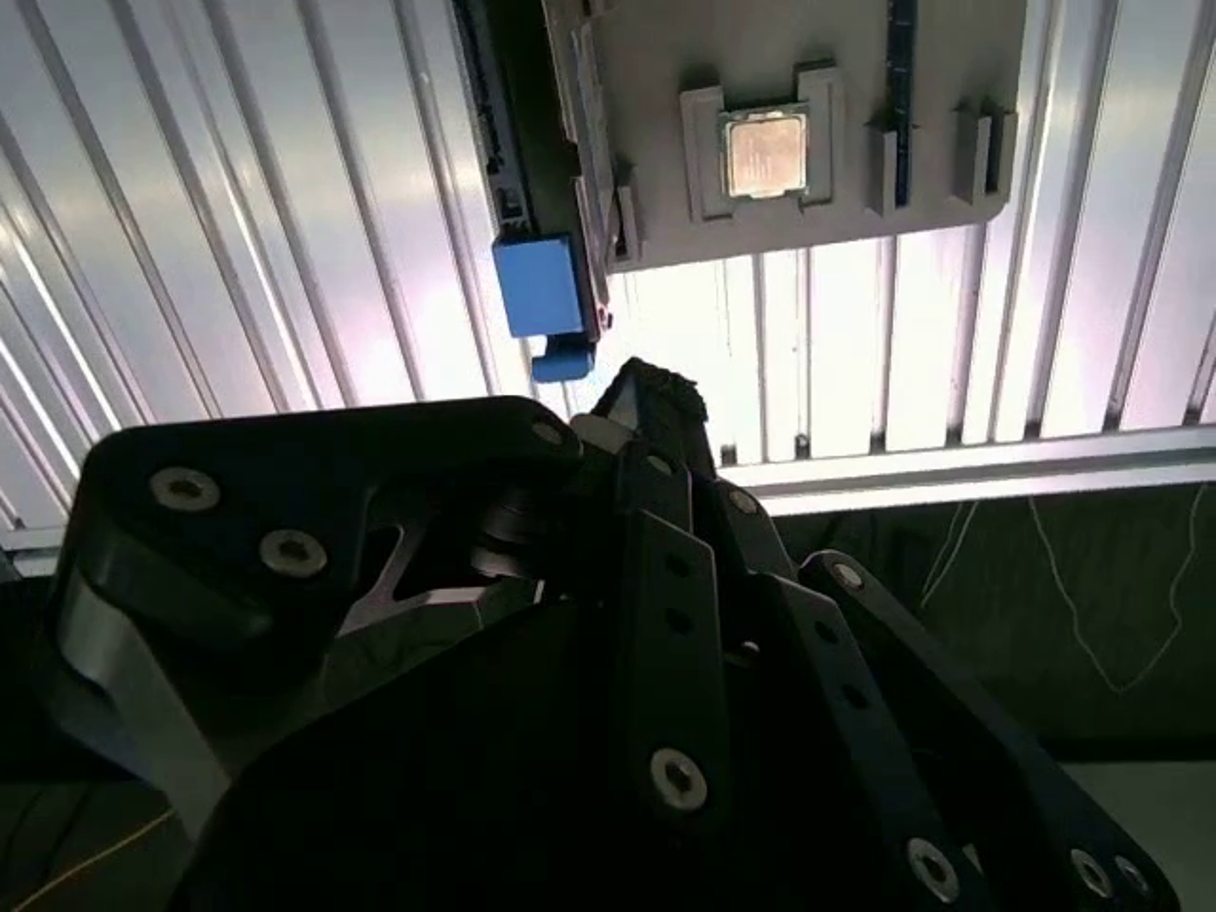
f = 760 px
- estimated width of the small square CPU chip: 34mm.
